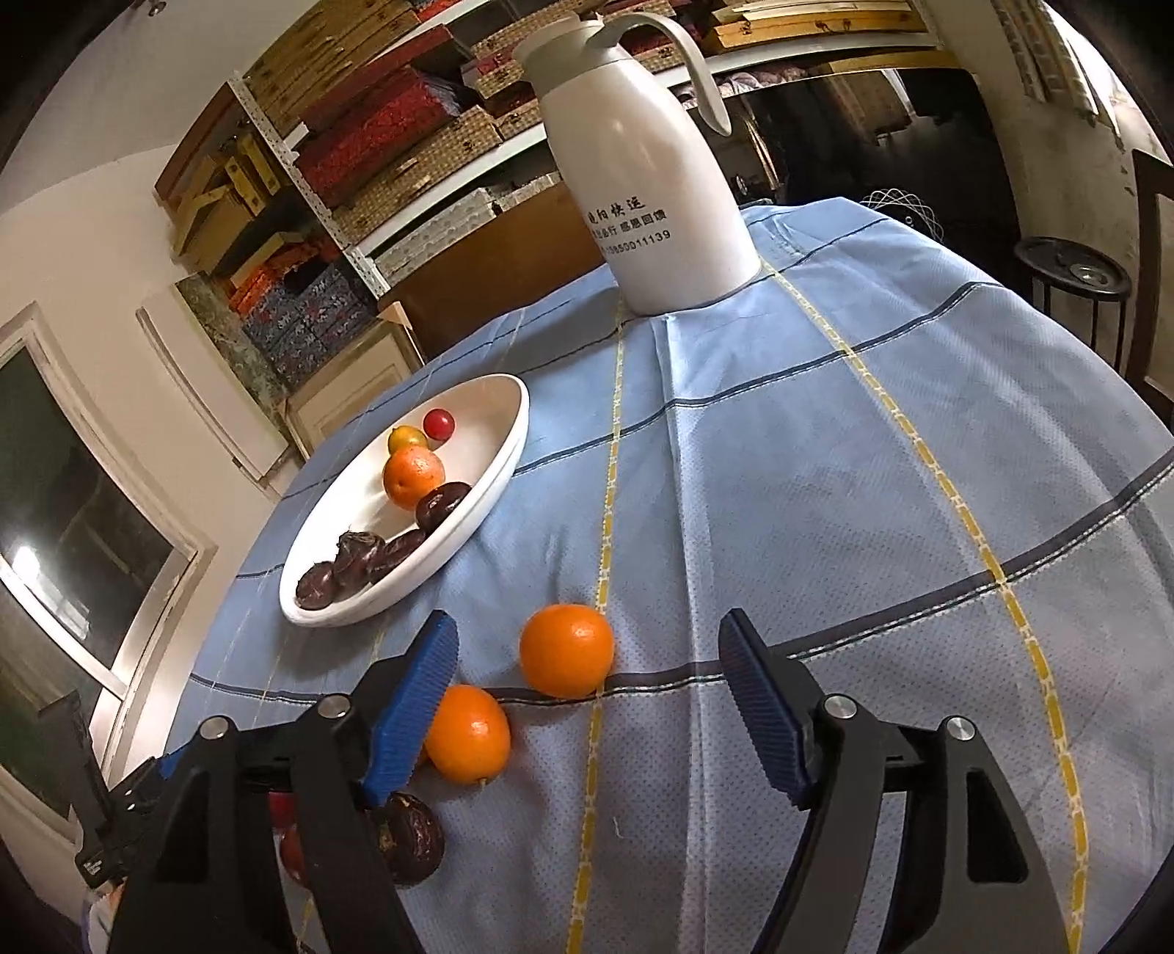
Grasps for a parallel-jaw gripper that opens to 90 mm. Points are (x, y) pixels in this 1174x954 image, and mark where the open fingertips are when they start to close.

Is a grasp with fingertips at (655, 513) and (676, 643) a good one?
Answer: No

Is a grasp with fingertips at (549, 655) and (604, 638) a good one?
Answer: No

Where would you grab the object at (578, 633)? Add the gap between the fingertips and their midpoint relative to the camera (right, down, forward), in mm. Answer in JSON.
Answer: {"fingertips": [[515, 658], [652, 663]], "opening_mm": 64, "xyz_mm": [-5, 63, 170]}

